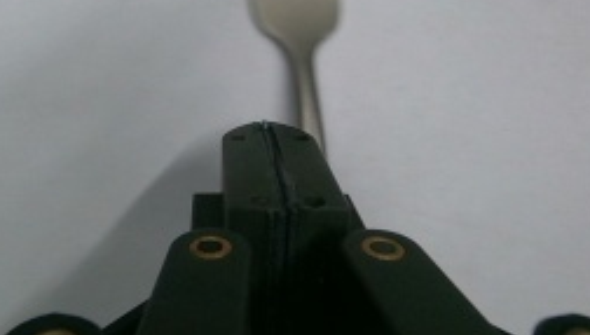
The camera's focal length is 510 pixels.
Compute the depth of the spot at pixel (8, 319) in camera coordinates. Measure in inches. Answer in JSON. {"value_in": 3.7}
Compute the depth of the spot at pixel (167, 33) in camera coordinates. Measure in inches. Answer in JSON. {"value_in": 4.6}
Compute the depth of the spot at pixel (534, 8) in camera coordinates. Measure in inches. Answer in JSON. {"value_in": 5.6}
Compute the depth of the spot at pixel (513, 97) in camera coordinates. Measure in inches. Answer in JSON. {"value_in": 5.2}
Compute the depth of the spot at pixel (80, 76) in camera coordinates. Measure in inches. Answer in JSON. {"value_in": 4.3}
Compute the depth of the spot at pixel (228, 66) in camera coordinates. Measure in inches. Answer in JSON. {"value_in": 4.7}
